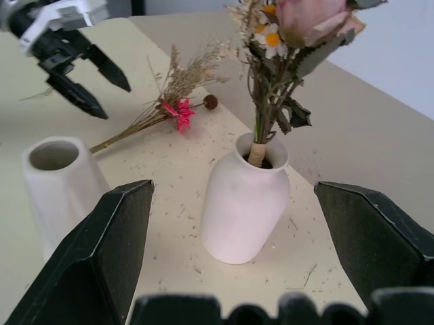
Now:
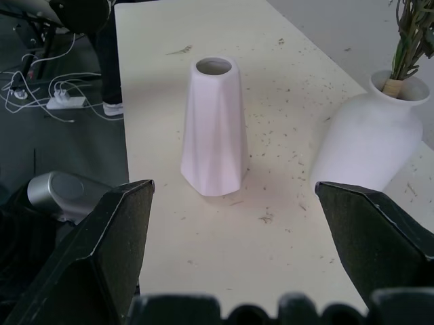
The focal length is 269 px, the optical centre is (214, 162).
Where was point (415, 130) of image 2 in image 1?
[283, 189]
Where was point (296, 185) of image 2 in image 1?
[188, 244]
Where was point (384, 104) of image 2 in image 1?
[251, 172]
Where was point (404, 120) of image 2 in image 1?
[272, 184]
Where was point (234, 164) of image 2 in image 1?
hidden
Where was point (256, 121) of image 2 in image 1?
[139, 174]
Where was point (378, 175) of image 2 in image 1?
[260, 233]
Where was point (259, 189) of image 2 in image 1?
[149, 260]
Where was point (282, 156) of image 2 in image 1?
[170, 212]
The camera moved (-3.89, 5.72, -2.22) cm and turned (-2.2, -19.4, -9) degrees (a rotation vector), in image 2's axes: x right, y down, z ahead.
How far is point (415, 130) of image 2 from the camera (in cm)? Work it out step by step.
In image 1: (283, 189)
Lens distortion: small
Corrected for the turn = (283, 189) rotated by (2.2, 19.4, 9) degrees = (387, 202)
Shift in y = 202 - 130 = 72 px
Pixels from centre = 202 - 162 = 40 px
Depth = (focal length * move down - pixels from centre * move ahead) / shift = (269 * 5.72 - 40 * (-2.22)) / 72 = (1538.68 - (-88.8)) / 72 = 1627.48 / 72 = 22.6 cm
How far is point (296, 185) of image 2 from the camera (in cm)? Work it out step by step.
In image 1: (188, 244)
Lens distortion: small
Corrected for the turn = (188, 244) rotated by (2.2, 19.4, 9) degrees = (268, 236)
Shift in y = 236 - 185 = 51 px
Pixels from centre = 236 - 162 = 74 px
Depth = (focal length * move down - pixels from centre * move ahead) / shift = (269 * 5.72 - 74 * (-2.22)) / 51 = (1538.68 - (-164.28)) / 51 = 1702.96 / 51 = 33.4 cm
